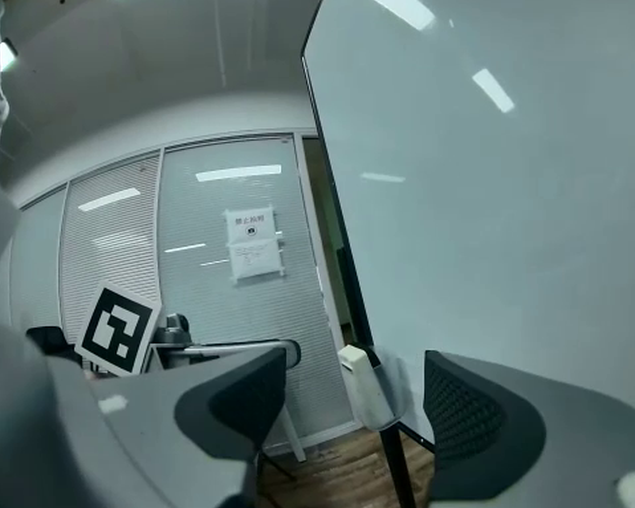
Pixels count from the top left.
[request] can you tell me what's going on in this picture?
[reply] a gripper's two dark-padded fingers are in front of a big whiteboard, with a white object at its edge and glass panels with blinds behind.
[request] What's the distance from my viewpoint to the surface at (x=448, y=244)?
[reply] 14.7 centimetres
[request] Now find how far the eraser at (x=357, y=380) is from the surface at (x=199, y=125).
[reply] 200.3 centimetres
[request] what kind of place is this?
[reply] it looks like an indoor office or lab room with a wood-look floor and glass partitions.
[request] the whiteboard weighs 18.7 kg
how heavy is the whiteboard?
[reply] 18.7 kg
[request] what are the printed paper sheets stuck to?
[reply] they're taped onto the glass panel with blinds.
